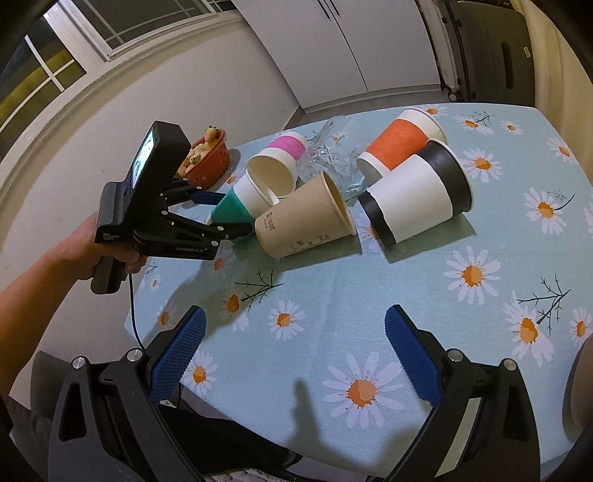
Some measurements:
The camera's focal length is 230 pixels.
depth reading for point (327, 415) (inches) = 5.8
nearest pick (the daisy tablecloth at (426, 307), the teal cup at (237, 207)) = daisy tablecloth
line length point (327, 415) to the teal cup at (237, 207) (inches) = 9.2
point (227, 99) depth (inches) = 36.4
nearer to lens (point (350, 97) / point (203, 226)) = point (203, 226)
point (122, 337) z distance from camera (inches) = 21.6
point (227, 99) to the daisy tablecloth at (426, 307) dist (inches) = 46.3
